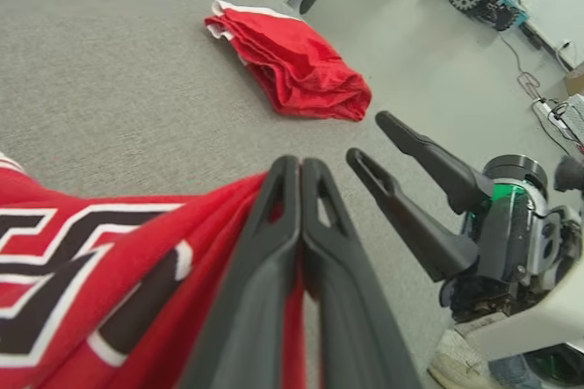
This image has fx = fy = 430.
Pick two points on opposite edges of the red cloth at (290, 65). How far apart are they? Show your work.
Actual span ≈ 17.5 cm
Edges: (229, 3), (344, 119)
Span in the image = √((344 − 229)² + (119 − 3)²) = 163 px
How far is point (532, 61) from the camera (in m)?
3.07
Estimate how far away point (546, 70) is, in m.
3.07
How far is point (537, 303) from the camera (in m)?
0.18
